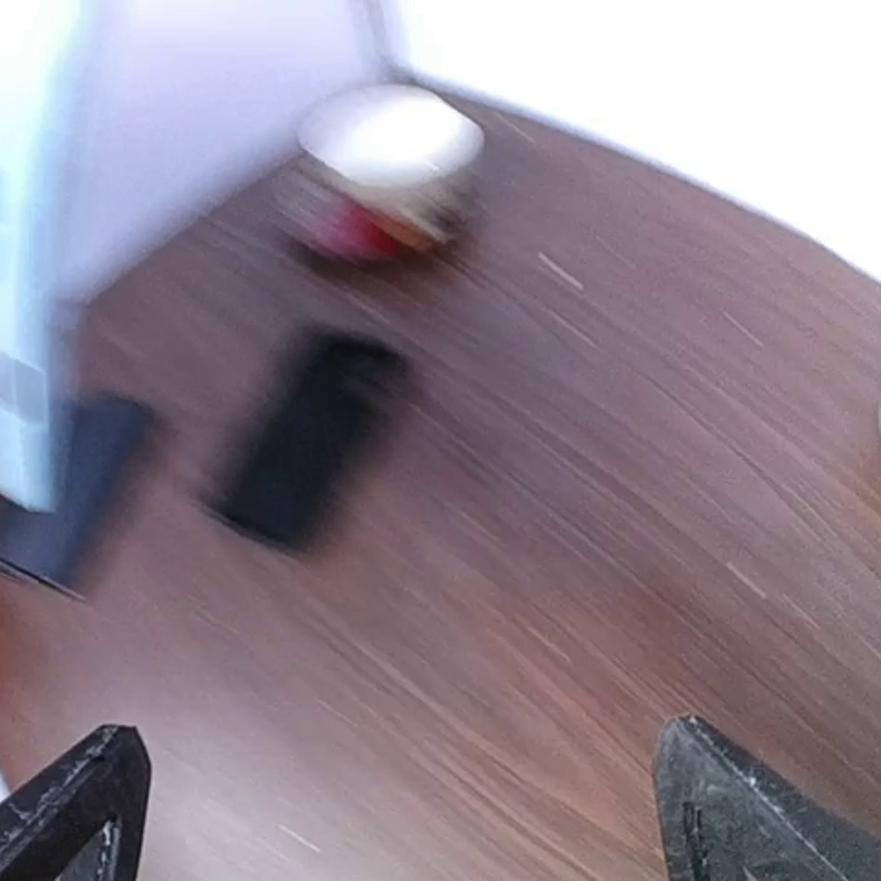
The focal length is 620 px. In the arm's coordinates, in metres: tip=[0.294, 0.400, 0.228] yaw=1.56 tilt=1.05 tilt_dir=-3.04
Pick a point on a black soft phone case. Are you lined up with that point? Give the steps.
Black soft phone case: at (340, 384)
Spot straight below the gripper: (491, 802)
Offset right in the picture ≈ -0.082 m
Offset up in the picture ≈ 0.271 m
Picture right, in the arm's axes = (cos(yaw), sin(yaw)) = (cos(1.56), sin(1.56)) = (0.011, 1.000)
Picture up, in the arm's axes = (-sin(yaw), cos(yaw)) = (-1.000, 0.011)
Move = offset right × picture right + offset up × picture up = -0.082 × (0.011, 1.000) + 0.271 × (-1.000, 0.011) = (-0.272, -0.079) m
Goal = tip + move = (0.294, 0.400) + (-0.272, -0.079) = (0.022, 0.321) m
Length of the move = √((-0.272)² + (-0.079)²) = 0.283 m
Lined up (within 0.02 m)? 0.283 ≥ 0.02, so no
